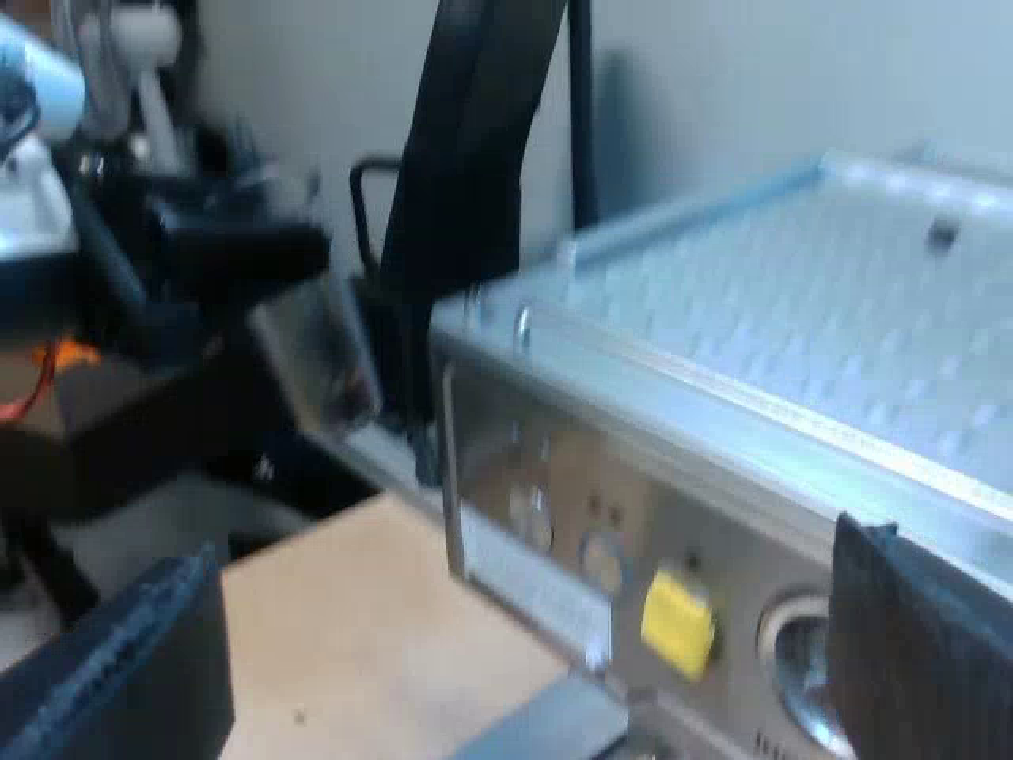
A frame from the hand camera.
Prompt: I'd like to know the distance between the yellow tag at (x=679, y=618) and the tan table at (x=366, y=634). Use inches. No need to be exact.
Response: 17in.

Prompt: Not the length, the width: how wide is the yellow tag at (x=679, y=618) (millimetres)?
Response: 21mm.

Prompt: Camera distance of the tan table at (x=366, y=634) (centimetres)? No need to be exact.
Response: 64cm.

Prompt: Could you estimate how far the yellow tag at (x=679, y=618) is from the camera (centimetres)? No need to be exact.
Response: 24cm.

